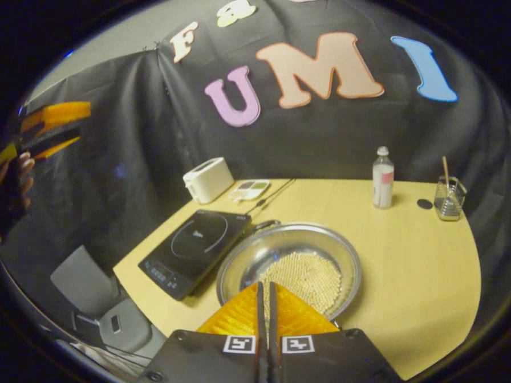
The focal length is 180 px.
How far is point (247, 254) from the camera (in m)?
0.392
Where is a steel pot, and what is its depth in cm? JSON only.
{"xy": [248, 263], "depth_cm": 39.0}
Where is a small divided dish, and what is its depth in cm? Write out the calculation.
Position in the image: (248, 188)
Edge pixels: (230, 193), (269, 186)
Span in pixels = √((269 − 230)² + (193 − 186)²) = 40 px
Real span ≈ 17.7 cm
Distance from the camera = focal length × real span ÷ span in pixels = 180 × 17.7 ÷ 40 = 79.7 cm
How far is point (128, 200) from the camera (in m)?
0.809
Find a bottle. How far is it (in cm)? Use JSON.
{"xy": [383, 178], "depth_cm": 41.9}
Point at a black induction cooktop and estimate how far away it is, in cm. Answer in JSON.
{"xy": [196, 242], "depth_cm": 47.9}
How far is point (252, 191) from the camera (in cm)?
76.0
